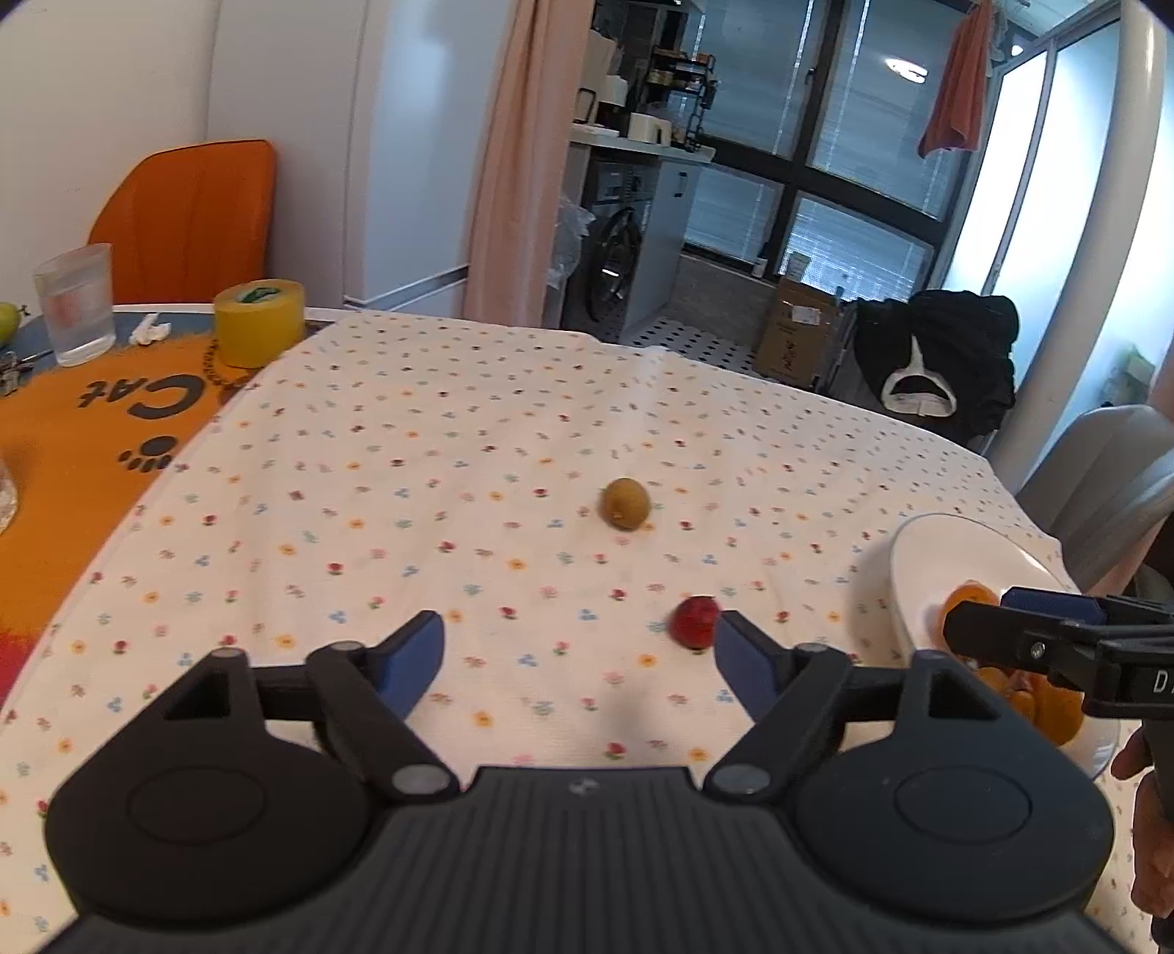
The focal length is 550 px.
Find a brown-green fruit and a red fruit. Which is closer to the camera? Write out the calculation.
Brown-green fruit: at (625, 505), depth ≈ 29.0 cm
Red fruit: at (690, 624), depth ≈ 23.7 cm
Comparison: 23.7 < 29.0
Closer: red fruit
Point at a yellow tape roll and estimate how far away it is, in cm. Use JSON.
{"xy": [258, 316], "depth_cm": 34.9}
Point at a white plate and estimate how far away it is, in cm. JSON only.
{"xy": [939, 551], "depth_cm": 29.8}
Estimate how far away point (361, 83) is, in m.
0.63
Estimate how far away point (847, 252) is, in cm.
231.0
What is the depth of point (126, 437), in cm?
27.6
